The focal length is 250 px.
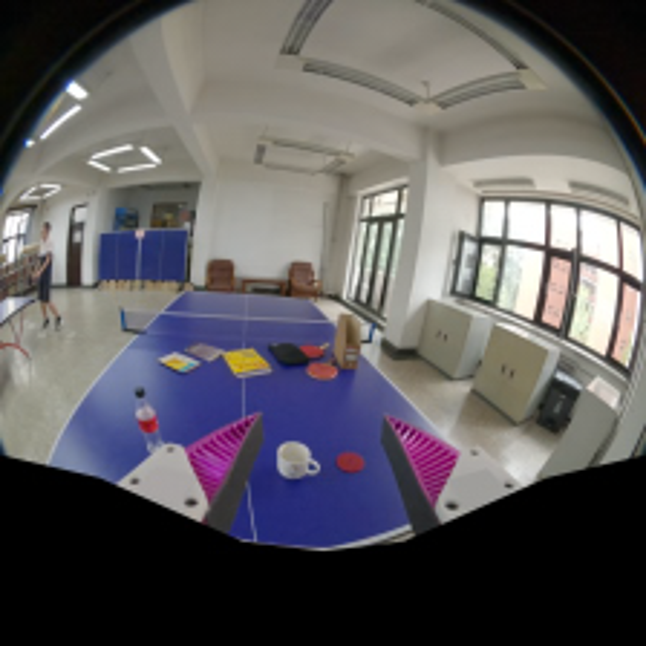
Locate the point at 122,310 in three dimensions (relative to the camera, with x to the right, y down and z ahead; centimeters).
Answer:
(-138.5, -8.4, 131.8)

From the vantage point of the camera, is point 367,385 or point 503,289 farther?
point 503,289

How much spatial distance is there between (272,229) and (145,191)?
552.7 centimetres

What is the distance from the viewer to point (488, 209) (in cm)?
348.2

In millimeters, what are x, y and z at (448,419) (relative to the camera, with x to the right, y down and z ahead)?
(1272, 992, 2205)

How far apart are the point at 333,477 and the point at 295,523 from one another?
0.207m

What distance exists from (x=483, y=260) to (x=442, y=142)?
7.180 ft

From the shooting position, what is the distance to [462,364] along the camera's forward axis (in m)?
3.001

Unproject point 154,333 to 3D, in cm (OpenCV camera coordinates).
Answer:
(-113.8, 7.3, 141.8)

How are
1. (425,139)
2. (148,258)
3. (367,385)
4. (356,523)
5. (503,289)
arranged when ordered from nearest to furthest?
1. (356,523)
2. (367,385)
3. (425,139)
4. (503,289)
5. (148,258)

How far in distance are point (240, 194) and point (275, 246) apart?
174.9cm

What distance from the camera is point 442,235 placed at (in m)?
3.383

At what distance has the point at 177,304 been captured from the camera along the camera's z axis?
2.114 metres

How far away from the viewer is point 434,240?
11.008 feet

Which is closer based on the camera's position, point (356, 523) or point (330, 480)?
point (356, 523)

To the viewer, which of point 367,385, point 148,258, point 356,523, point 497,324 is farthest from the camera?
point 148,258

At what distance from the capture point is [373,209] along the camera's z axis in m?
5.814

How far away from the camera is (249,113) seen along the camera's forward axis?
7.066 ft

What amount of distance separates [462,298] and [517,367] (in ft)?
6.961

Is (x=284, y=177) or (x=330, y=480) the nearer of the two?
(x=330, y=480)

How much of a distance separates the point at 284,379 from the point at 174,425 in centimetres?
58.7

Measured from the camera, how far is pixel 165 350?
49.04 inches

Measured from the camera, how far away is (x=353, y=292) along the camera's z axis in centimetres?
677.1
